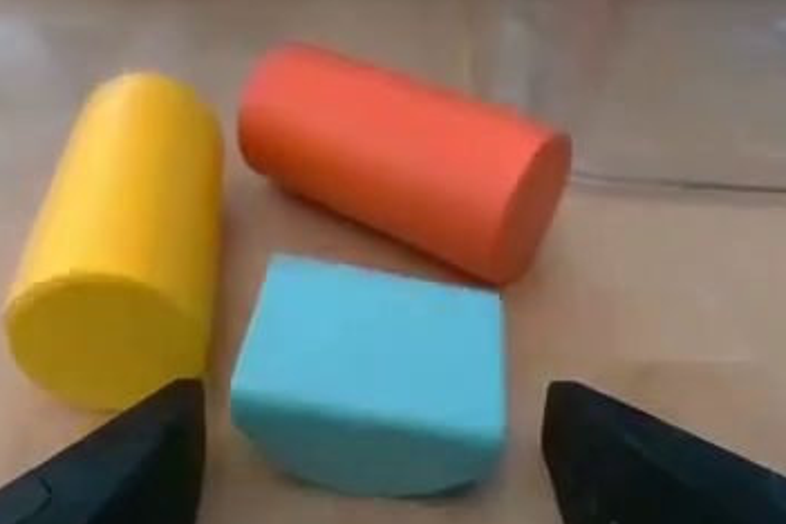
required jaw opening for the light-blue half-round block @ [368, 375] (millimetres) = 37
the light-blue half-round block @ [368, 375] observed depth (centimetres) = 9.9
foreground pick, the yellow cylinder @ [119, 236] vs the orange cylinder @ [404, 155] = yellow cylinder
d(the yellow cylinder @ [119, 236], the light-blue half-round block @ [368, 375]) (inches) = 1.7
